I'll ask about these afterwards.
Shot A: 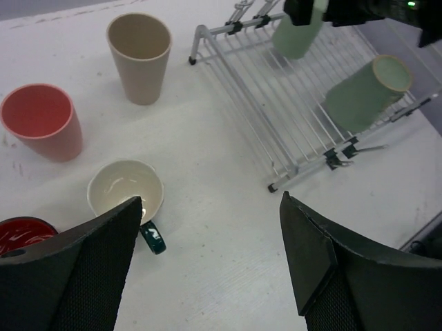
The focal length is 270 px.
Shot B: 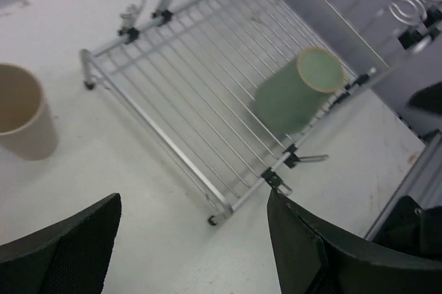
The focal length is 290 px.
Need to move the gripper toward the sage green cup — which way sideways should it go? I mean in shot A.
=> right
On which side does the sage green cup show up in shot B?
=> right
